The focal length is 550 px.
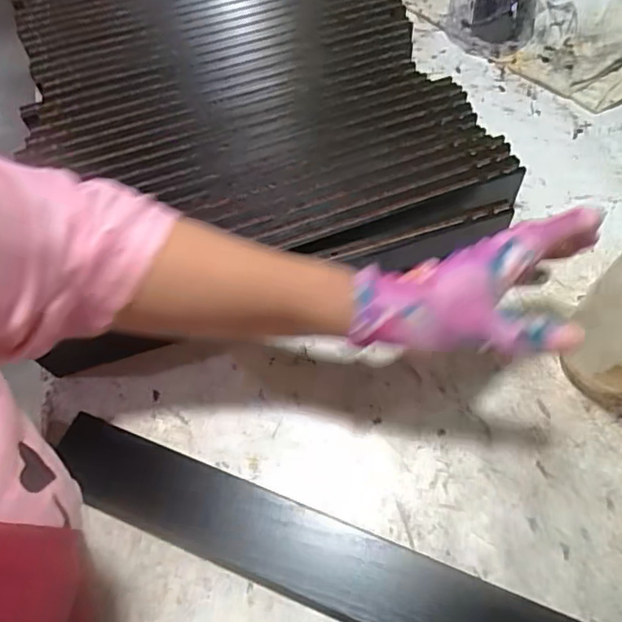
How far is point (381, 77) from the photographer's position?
0.54 m

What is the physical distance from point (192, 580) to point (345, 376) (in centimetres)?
17.6

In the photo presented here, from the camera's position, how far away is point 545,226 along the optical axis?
0.33 meters

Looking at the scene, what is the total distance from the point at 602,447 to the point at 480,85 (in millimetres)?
411

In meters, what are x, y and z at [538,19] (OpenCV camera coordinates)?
(0.280, -0.357, 0.635)

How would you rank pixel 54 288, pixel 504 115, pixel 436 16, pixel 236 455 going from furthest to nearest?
pixel 436 16 > pixel 504 115 > pixel 236 455 > pixel 54 288

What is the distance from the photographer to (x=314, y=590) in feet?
1.21

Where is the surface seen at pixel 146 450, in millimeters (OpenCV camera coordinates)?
(-116, 99, 410)

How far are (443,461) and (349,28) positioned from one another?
46.8 centimetres

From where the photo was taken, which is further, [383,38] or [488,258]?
[383,38]

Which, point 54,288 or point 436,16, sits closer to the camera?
point 54,288

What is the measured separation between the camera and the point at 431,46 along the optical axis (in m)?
0.64

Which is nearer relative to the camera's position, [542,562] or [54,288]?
[54,288]

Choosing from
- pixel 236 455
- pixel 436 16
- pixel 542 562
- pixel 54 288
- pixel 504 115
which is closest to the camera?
pixel 54 288

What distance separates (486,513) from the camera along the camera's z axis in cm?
38.5

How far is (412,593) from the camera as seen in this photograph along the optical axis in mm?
359

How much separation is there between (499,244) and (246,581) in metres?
0.28

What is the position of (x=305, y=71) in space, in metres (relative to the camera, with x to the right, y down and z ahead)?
(-0.004, -0.249, 0.558)

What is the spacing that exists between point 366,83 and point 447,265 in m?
0.29

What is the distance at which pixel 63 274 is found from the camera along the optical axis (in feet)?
1.00

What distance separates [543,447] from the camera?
0.40 meters

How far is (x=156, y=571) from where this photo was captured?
0.39 m

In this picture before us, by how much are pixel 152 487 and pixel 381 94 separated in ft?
1.32
